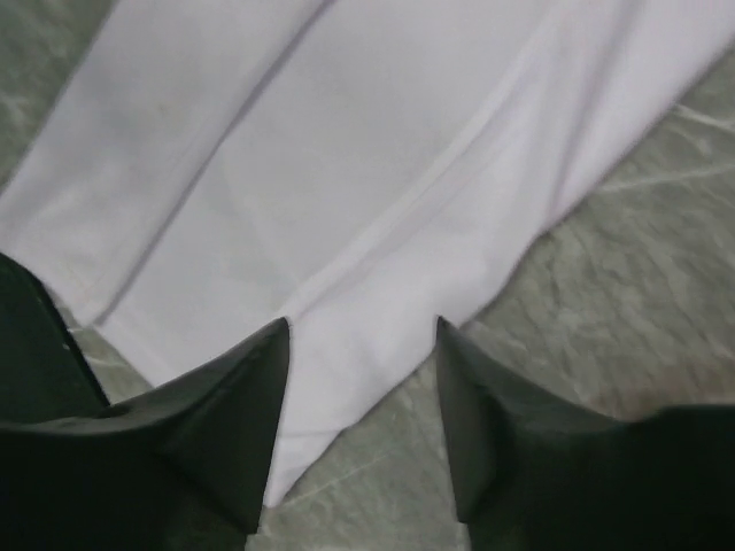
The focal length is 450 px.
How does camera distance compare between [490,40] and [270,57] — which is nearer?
[490,40]

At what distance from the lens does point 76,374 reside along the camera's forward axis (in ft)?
1.01

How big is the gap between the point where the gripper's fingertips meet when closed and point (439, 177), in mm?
124

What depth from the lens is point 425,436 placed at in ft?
0.89

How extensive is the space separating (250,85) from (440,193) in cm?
12.4

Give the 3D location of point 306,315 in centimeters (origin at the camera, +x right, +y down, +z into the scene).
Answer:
(-4.2, 2.5, 27.2)

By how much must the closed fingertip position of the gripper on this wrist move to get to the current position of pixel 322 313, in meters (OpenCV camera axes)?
(-0.027, 0.006, 0.120)

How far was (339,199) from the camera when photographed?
25.7 cm

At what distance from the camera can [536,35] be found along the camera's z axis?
0.22m

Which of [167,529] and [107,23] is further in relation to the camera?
[107,23]

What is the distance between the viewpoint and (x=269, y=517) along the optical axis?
0.30 metres

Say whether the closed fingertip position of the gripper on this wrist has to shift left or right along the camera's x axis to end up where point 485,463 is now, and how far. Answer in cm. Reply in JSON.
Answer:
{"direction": "right", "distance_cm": 2.3}

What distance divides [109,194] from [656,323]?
0.33 m

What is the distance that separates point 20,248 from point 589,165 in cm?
35.9

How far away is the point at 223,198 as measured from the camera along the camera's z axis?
270 mm

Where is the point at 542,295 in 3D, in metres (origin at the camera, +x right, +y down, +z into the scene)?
(0.090, 0.012, 0.245)

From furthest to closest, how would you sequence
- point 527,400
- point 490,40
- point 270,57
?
point 270,57, point 490,40, point 527,400

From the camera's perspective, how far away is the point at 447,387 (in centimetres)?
11.3

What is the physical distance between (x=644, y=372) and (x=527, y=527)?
22.1 cm

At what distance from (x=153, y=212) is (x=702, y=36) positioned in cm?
31.0

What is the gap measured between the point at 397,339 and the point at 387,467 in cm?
8.3

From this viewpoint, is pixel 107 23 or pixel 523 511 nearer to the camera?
pixel 523 511

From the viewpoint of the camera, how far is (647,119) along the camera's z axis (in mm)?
222

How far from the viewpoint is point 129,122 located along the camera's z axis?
273 mm

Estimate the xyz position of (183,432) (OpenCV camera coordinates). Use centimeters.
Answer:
(-2.8, 2.3, 6.6)

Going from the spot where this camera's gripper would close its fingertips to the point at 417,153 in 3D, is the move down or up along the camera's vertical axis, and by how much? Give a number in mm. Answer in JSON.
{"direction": "up", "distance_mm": 83}

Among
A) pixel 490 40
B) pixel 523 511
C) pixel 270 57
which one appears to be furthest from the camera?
pixel 270 57
